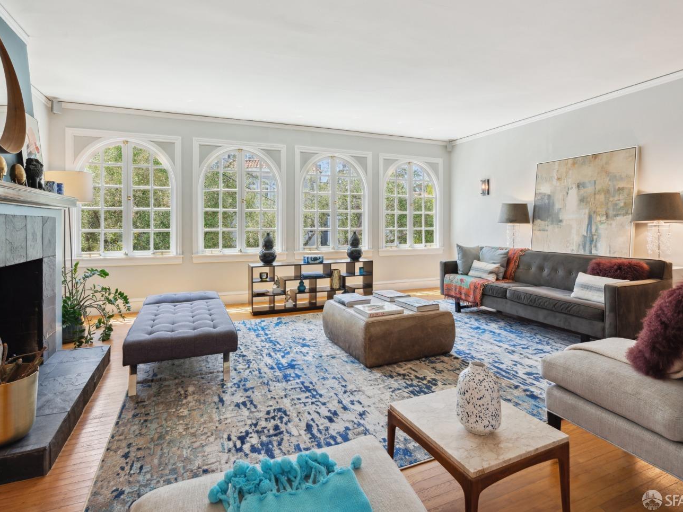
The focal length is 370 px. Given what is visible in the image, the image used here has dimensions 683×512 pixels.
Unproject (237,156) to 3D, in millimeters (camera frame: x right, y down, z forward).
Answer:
(-1558, -1478, 5406)

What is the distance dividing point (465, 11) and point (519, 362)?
2.77 m

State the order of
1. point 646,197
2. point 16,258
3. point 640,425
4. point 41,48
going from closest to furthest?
point 640,425 → point 16,258 → point 41,48 → point 646,197

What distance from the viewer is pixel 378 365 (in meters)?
2.91

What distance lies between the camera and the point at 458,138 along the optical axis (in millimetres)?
6701

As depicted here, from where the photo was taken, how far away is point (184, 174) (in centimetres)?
506

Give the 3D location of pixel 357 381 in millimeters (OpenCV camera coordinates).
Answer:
(108, 906, 2651)

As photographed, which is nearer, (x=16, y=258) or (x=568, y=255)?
(x=16, y=258)

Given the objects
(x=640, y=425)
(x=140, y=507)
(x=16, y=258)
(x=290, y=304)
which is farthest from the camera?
(x=290, y=304)

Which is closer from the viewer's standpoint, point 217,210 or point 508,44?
point 508,44

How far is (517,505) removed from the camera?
1.53 meters

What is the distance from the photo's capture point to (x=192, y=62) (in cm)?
348

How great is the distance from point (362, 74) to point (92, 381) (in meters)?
3.64

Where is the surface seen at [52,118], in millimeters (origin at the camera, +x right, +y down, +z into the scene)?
(-3585, -1706, 4422)

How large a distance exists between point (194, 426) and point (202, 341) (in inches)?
23.5

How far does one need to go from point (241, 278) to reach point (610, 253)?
4.75m

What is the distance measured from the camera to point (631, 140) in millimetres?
4315

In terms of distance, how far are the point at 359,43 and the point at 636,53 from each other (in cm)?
255

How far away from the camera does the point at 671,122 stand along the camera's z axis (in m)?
3.99

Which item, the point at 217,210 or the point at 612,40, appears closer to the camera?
the point at 612,40

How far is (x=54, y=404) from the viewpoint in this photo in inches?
80.0

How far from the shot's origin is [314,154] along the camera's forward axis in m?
5.89

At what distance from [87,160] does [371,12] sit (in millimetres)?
4020
